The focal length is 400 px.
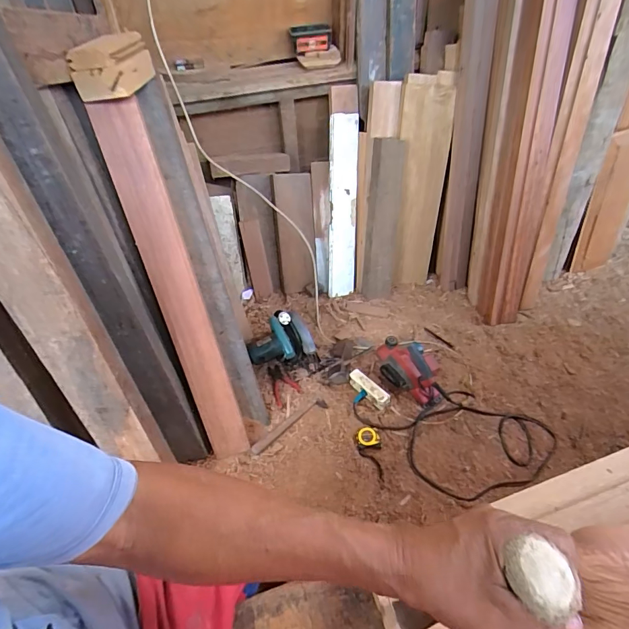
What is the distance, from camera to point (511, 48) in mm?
1356

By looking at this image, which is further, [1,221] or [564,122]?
[564,122]

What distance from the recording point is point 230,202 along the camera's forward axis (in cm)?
153.3

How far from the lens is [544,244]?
1.478m

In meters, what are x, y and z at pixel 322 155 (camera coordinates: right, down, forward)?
(0.034, -0.644, 1.612)

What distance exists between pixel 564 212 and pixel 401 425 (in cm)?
103.3

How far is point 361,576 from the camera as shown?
0.297m

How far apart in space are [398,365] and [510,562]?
109.4 centimetres

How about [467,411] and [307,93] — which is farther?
[307,93]

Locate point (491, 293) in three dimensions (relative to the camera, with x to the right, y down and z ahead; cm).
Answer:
(68.3, -7.9, 153.5)

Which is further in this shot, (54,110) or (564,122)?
(564,122)

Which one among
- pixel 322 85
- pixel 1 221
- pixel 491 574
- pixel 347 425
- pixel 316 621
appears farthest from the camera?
pixel 322 85

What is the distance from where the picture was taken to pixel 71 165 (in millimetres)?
725

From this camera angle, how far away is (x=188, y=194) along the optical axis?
986 millimetres

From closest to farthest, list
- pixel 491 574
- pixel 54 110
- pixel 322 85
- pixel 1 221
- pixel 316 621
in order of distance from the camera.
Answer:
pixel 491 574 → pixel 316 621 → pixel 1 221 → pixel 54 110 → pixel 322 85

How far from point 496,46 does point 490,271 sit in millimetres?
809

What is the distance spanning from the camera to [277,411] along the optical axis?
4.172 feet

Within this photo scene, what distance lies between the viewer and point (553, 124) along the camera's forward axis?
131.3 cm

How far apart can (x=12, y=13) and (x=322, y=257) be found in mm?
1185

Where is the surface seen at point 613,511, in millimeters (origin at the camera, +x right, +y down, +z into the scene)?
(358, 235, 475)

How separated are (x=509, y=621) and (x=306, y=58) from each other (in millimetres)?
1597

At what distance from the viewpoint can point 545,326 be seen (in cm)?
152.8

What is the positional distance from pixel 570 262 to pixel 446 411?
3.025 feet
